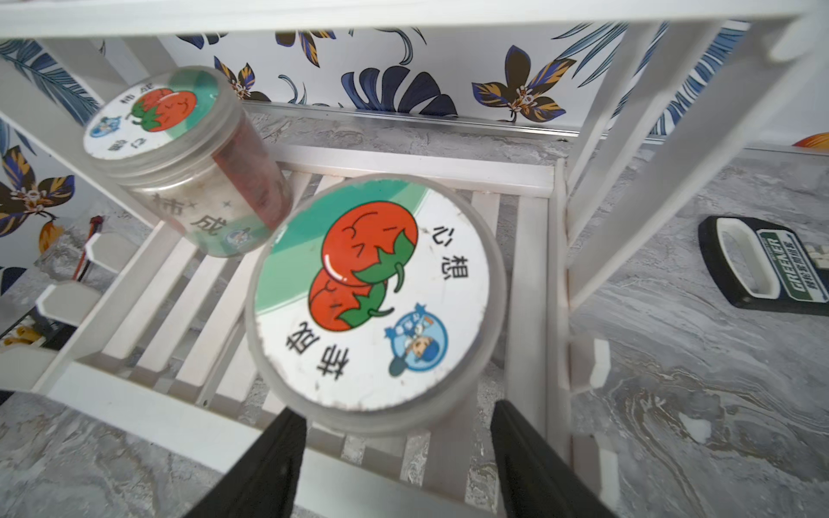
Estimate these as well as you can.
**Question:** To grab the tomato seed container near (x=174, y=141), do I steer left or right?
**Answer:** Left

**Question:** Determine if the end effector, advanced 180 mm along its pointing direction, would still be short of the tomato seed container near (x=174, y=141). Answer yes or no.
**Answer:** No

